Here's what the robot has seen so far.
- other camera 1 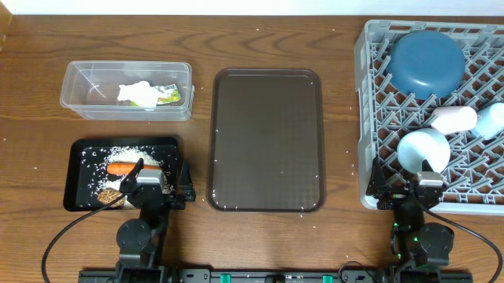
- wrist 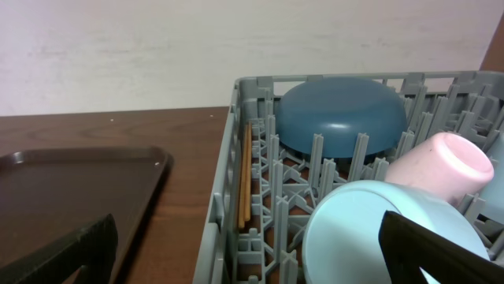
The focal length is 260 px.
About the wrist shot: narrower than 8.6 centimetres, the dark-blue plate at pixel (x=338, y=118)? Nope.
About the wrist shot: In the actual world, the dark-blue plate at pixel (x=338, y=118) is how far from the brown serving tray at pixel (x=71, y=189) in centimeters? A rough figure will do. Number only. 39
